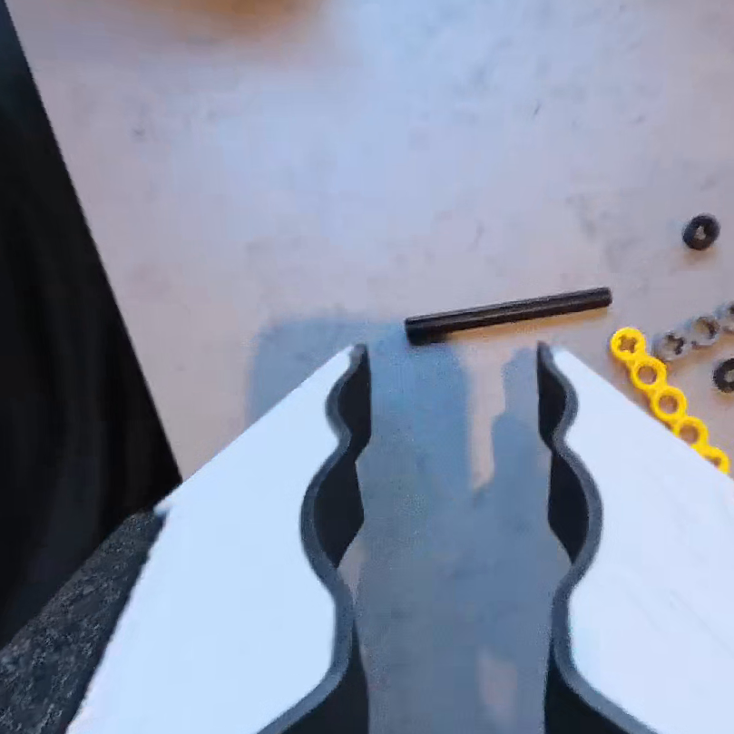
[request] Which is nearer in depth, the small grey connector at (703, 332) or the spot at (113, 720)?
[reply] The spot at (113, 720).
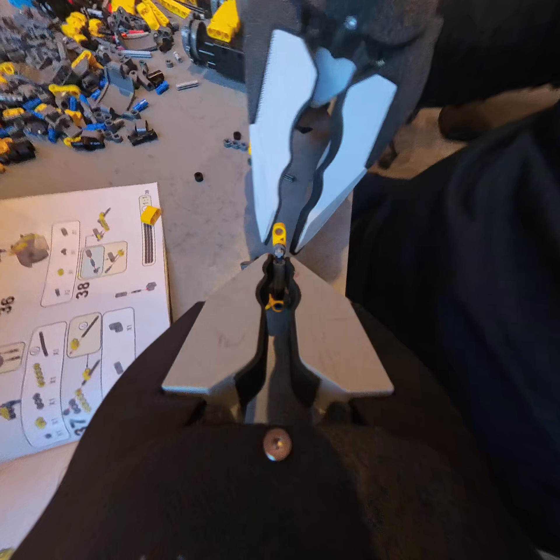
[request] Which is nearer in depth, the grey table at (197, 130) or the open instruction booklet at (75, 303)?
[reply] The open instruction booklet.
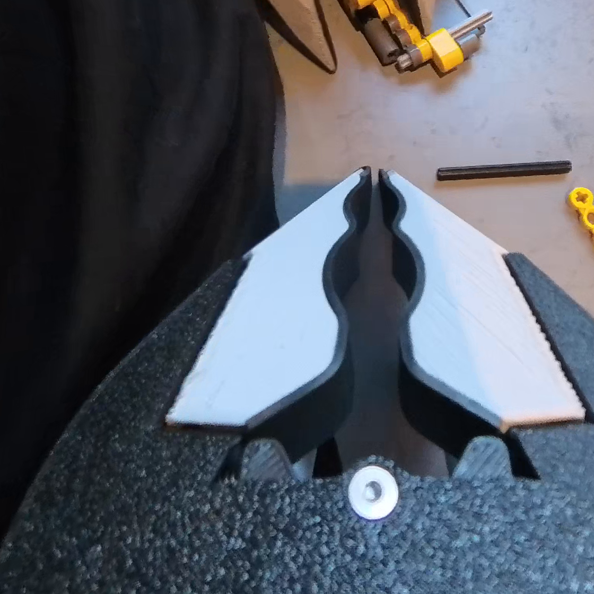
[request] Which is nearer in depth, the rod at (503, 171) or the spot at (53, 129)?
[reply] The spot at (53, 129).
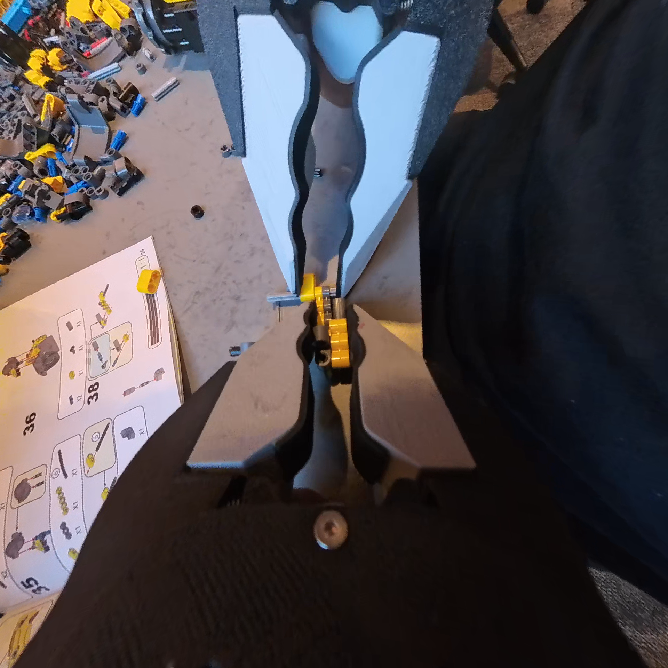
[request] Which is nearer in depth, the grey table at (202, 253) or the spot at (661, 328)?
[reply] The spot at (661, 328).
